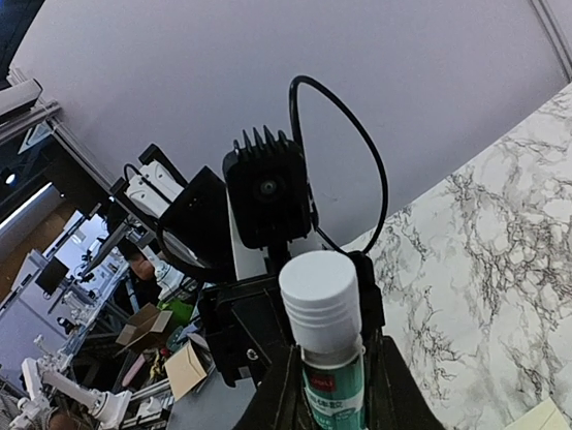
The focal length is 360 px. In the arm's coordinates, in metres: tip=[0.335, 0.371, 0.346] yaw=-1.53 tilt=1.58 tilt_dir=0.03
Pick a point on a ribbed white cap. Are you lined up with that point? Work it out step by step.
Ribbed white cap: at (321, 298)
Where the gripper would land if lowered straight down: (326, 360)
Error right in the picture ≈ 0.016 m
Error up in the picture ≈ -0.003 m
Picture right, in the arm's axes = (cos(yaw), sin(yaw)) = (cos(-1.53), sin(-1.53)) = (0.041, -0.999)
Picture up, in the arm's axes = (-sin(yaw), cos(yaw)) = (0.999, 0.041)
Move = error right × picture right + error up × picture up = 0.016 × (0.041, -0.999) + (-0.003) × (0.999, 0.041) = (-0.002, -0.016) m
Goal = tip + move = (0.335, 0.371) + (-0.002, -0.016) = (0.333, 0.355) m
Length of the move = √((-0.002)² + (-0.016)²) = 0.016 m
Lined up (within 0.02 m)? 0.016 < 0.02, so yes
